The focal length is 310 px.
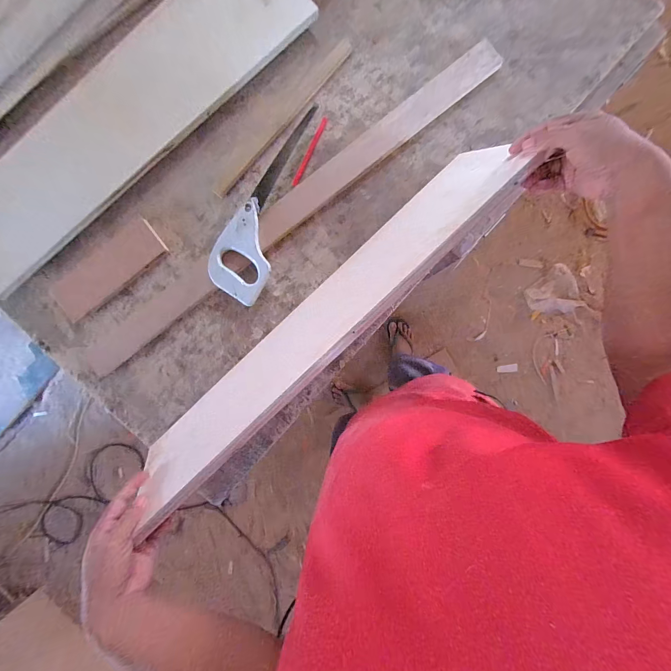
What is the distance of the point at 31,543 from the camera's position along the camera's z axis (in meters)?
1.538

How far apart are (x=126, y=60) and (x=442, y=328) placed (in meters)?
1.274

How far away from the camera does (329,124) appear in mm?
560

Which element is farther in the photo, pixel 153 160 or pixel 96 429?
pixel 96 429

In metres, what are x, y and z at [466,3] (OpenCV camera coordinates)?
(0.234, -0.593, 0.552)

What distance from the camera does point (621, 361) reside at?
0.328 meters

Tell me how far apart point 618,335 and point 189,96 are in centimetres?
78.0

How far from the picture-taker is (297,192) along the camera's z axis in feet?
1.865

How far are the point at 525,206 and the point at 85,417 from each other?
88.04 inches

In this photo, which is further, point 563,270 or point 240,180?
point 563,270

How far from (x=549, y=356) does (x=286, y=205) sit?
133.5 centimetres

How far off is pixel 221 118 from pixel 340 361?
48.5 cm

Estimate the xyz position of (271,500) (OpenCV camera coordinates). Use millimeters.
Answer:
(-121, 312, 582)

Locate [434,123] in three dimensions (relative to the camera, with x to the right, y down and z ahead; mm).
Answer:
(176, -376, 547)

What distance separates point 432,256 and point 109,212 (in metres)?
0.571

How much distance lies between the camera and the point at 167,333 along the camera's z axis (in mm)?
574

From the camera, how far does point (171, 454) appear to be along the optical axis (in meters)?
0.492

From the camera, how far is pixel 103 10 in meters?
0.557

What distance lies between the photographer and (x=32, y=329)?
574 millimetres

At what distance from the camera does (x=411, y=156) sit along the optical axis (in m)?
0.559

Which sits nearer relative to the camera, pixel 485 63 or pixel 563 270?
pixel 485 63
